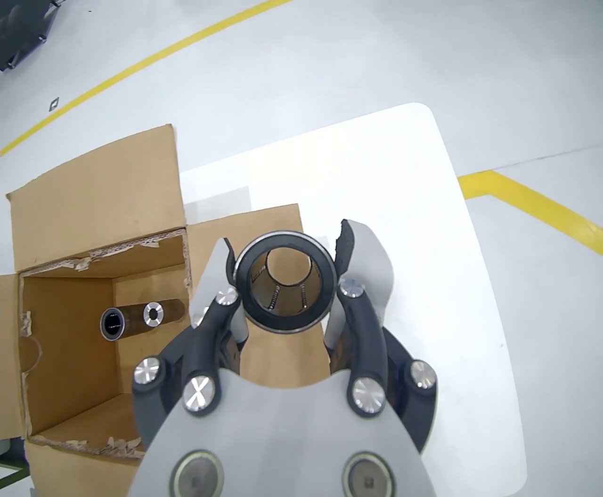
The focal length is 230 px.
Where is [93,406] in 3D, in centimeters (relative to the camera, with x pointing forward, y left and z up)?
(34.1, 32.7, -28.0)

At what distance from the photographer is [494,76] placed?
90.8 centimetres

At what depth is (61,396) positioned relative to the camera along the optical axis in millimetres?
303

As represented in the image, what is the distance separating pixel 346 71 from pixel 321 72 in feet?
0.439

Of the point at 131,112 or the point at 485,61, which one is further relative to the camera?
the point at 131,112

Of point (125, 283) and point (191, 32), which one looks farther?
point (191, 32)

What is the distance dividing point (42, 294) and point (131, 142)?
0.285 meters

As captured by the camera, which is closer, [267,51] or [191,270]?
[191,270]

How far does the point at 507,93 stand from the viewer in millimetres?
882

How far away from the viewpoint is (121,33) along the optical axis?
5.899 feet

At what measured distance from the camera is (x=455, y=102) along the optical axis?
93.8cm

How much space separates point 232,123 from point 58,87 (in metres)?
2.044

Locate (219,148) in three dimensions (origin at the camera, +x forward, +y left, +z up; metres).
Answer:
(1.229, 0.395, 0.493)

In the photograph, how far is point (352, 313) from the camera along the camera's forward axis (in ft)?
0.240

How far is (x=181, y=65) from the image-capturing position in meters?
1.461

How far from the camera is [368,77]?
107.1 cm

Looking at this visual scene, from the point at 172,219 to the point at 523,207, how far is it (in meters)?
1.184

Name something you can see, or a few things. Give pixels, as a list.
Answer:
- hollow metal cylinder (244, 293)
